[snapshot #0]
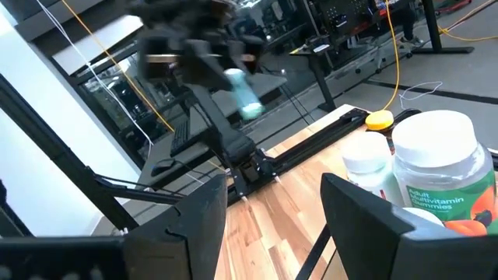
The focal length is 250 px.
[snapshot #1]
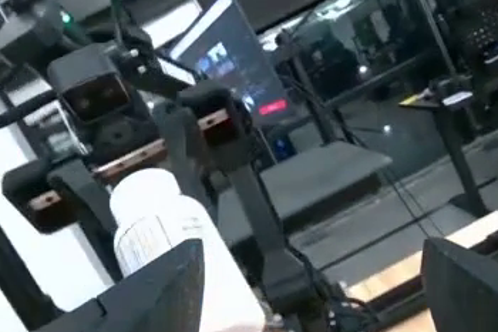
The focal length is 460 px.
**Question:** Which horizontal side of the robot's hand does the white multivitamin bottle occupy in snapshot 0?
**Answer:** right

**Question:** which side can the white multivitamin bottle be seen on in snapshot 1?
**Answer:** left

